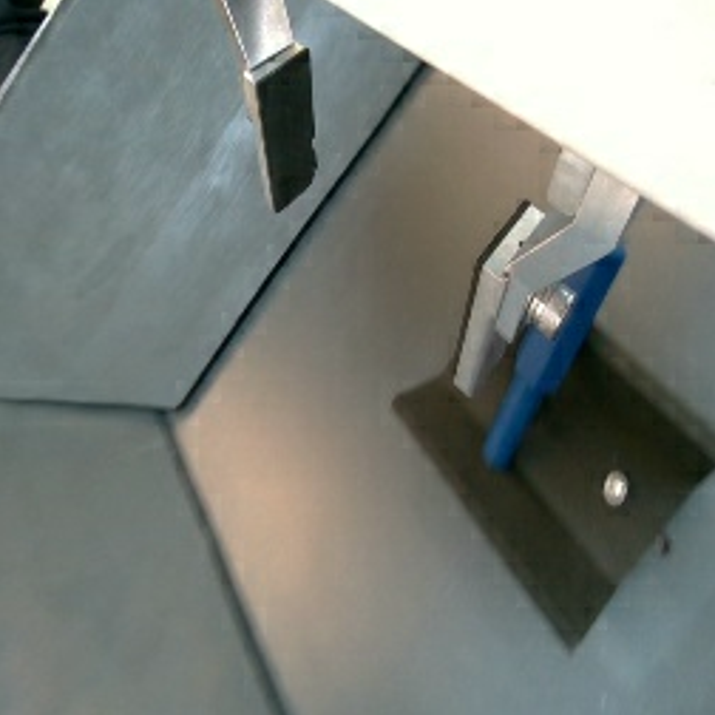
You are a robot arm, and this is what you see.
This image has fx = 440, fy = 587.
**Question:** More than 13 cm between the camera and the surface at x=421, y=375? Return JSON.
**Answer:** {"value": true}

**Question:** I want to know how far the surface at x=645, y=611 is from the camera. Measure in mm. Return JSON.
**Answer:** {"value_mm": 206}

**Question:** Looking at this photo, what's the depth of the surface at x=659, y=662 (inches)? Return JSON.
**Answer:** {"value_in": 7.9}

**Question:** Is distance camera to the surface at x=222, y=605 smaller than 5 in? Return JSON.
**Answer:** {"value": false}

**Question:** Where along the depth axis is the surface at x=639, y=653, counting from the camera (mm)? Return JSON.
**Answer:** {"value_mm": 203}

